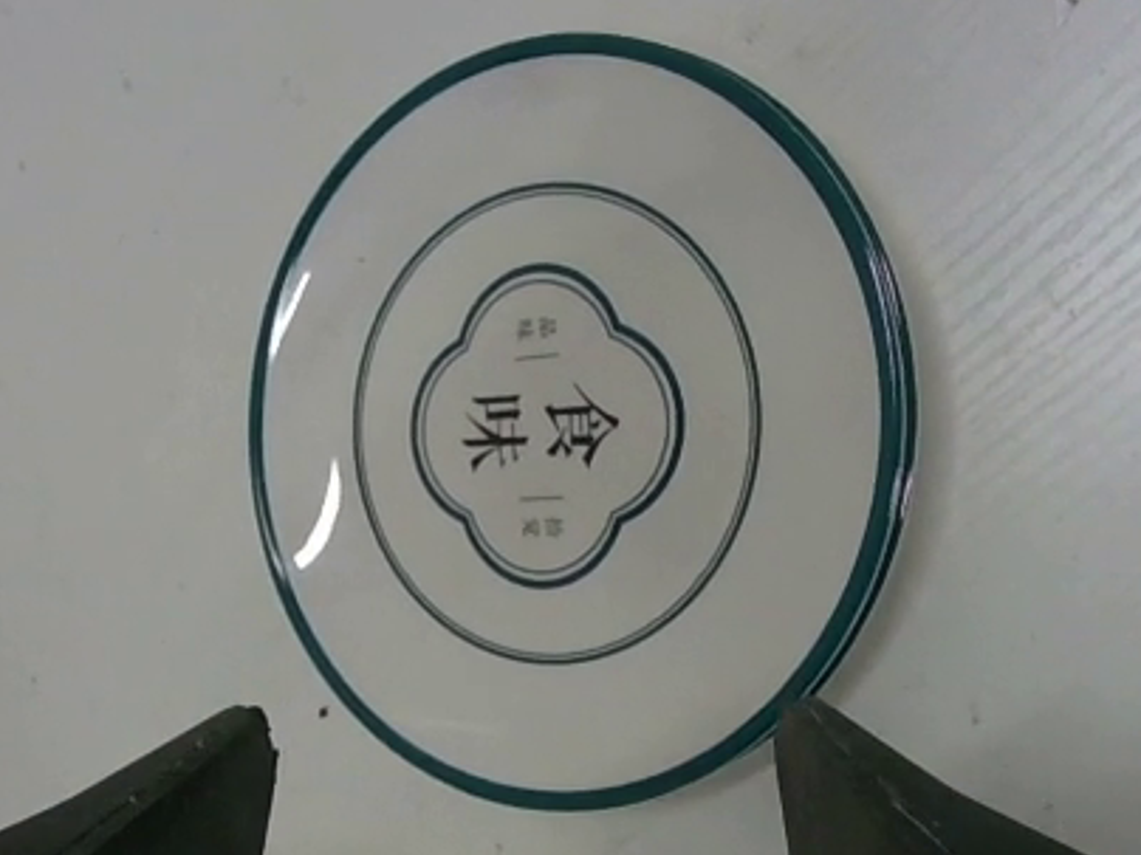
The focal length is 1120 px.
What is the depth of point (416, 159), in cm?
29.9
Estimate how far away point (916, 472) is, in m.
0.24
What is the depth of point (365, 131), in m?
0.30
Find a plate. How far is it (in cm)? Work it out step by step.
Position in the image: (586, 390)
Opposite edges: (583, 38), (583, 808)
Apparent size = 808 - 38 = 770 px
Physical size ≈ 19.1 cm
Depth = focal length * physical size / apparent size = 1120 * 19.1 / 770 = 27.8 cm
